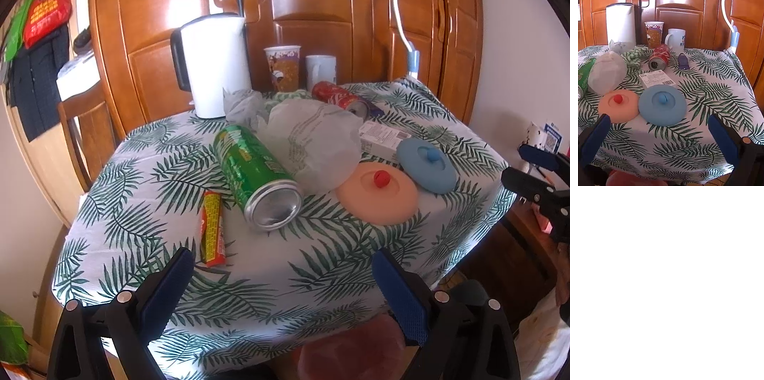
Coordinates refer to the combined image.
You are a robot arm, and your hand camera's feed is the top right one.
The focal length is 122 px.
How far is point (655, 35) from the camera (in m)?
0.52
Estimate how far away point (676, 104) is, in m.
0.23
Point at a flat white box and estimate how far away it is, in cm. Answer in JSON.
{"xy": [656, 78], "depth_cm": 30.6}
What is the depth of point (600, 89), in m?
0.25
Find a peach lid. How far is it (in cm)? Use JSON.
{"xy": [618, 106], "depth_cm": 23.4}
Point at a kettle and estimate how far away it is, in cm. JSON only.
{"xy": [620, 24], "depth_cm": 47.2}
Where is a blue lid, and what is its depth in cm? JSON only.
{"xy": [662, 105], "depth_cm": 22.8}
